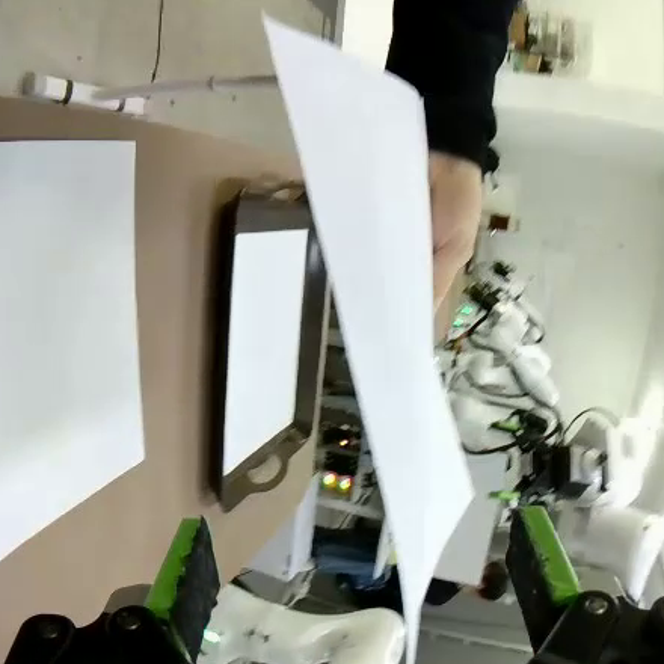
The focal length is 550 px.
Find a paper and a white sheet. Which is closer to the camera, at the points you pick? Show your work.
Paper: pixel (23, 224), depth ≈ 32.7 cm
White sheet: pixel (267, 258), depth ≈ 67.6 cm
Comparison: 32.7 < 67.6
Closer: paper
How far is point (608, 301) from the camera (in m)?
5.13
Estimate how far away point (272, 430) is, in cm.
78.7
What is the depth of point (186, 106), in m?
1.81
